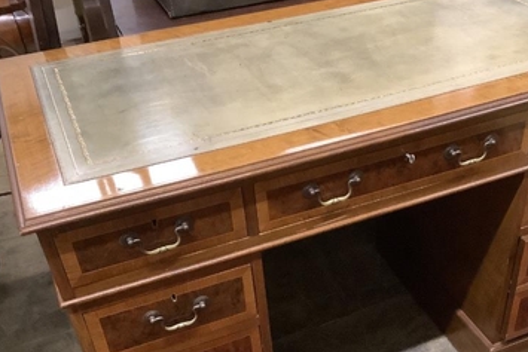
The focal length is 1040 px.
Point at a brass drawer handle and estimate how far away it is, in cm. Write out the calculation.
Location: (156, 250)
Edges: (124, 245), (189, 230)
Size in the image = sqrt((189 - 124)**2 + (245 - 230)**2) = 67 px
True size ~ 10.2 cm
Distance = focal length * true size / size in the image = 1040 * 10.2 / 67 = 158.3 cm
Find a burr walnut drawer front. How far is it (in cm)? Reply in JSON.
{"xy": [393, 170], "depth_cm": 173.0}
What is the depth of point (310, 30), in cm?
194.7
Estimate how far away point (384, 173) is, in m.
1.724
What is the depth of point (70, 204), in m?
1.514
